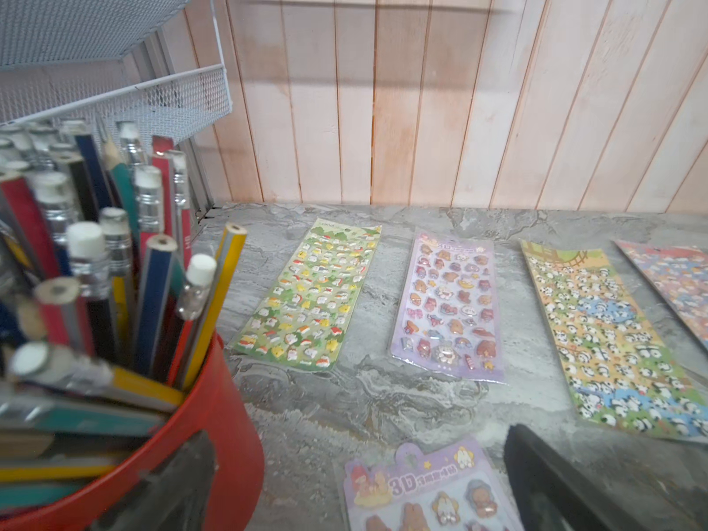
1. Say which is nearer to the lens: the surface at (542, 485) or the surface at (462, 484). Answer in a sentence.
It's the surface at (542, 485).
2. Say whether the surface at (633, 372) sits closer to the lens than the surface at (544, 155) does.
yes
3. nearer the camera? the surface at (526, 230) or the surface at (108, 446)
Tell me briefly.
the surface at (108, 446)
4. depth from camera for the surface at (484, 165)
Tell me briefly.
45.6 cm from the camera.
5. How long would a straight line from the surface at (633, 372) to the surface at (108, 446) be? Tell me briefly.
Around 34.1 cm, point to point.
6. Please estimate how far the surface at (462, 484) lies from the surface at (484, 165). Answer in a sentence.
I'd say 40.8 cm.
